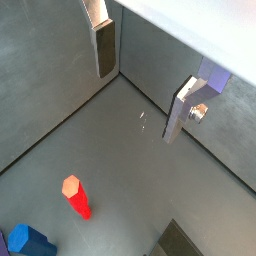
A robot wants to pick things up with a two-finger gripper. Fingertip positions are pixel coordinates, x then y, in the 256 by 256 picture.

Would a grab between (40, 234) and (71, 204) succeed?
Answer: No

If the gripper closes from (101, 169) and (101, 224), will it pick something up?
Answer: No

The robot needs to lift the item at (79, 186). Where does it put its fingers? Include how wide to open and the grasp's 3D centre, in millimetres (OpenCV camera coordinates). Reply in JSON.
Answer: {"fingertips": [[63, 212], [90, 183]], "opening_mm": 44, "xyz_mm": [-66, 72, 218]}

